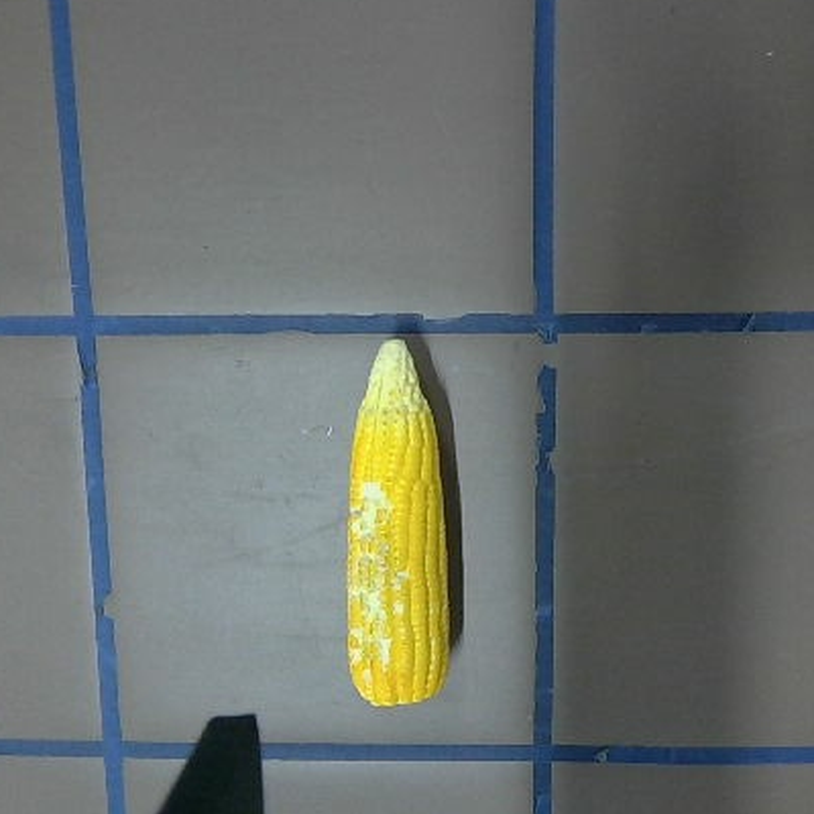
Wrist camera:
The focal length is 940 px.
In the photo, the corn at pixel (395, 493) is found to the left of the gripper.
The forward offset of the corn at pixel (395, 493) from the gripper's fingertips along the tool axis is 29.4 cm.
